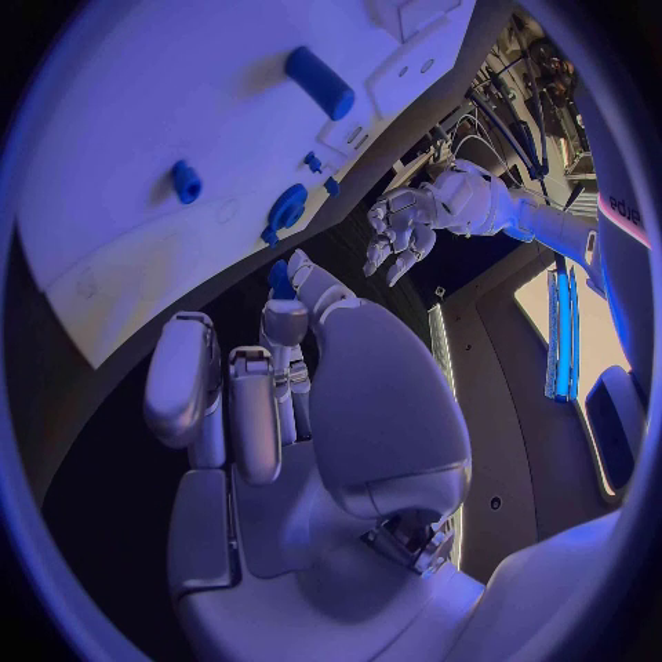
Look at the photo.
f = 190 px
How far does the camera sit from the point at (219, 248)? 16.8 centimetres
How far does the point at (425, 156) lie from the point of view of this shot? 109.4 centimetres
What's the depth of the point at (231, 175) in this frame? 9.7 centimetres
